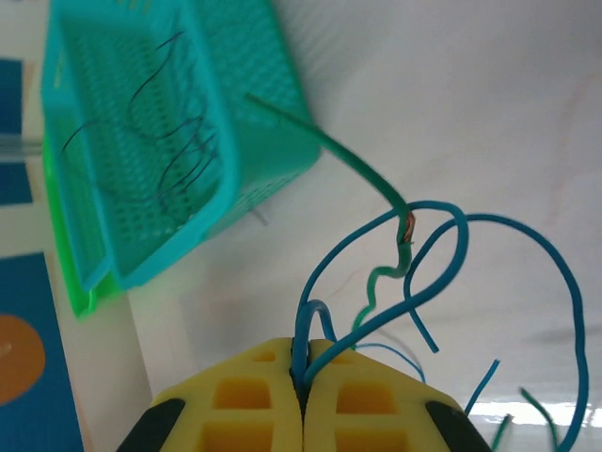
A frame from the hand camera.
Relative to the gripper, how far over to the left or right is the teal basket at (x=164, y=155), in cm? Count left as positive. -> 15.9
How much approach distance remains between the fingertips and the teal basket, in cm? -> 34.2
